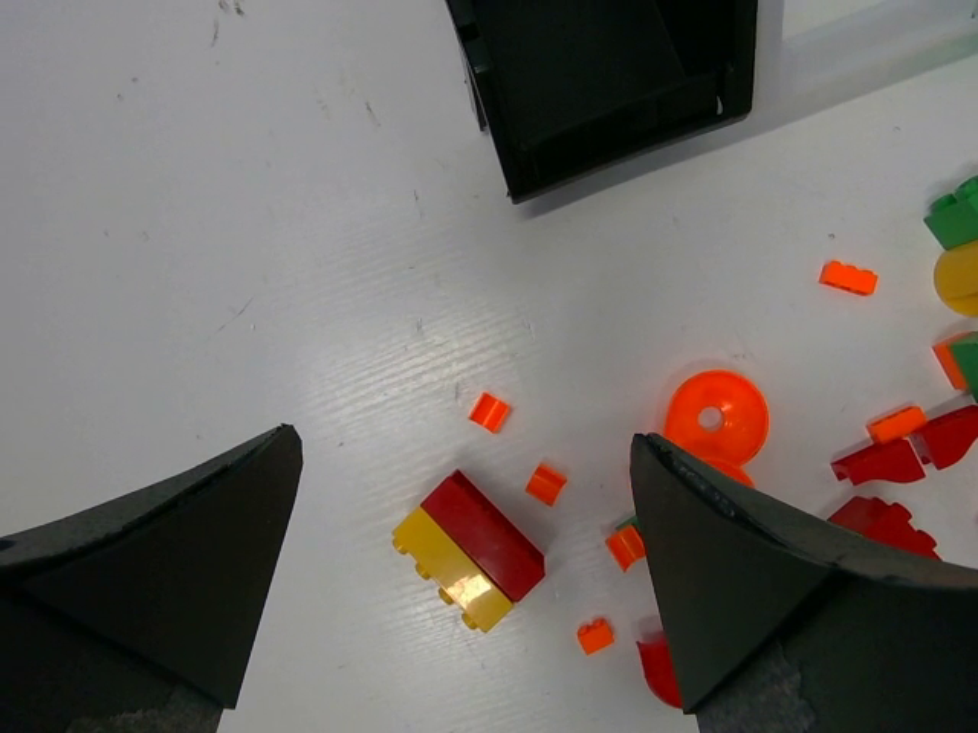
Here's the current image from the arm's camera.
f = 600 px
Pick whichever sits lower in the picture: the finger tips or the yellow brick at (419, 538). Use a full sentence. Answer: In the picture, the yellow brick at (419, 538) appears lower than the finger tips.
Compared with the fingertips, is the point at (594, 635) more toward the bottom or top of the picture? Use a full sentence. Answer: The point at (594, 635) is nearer the bottom of the picture than the fingertips.
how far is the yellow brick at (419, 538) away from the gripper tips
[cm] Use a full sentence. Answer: The gap between the jaw tips and the yellow brick at (419, 538) is about 14.6 cm.
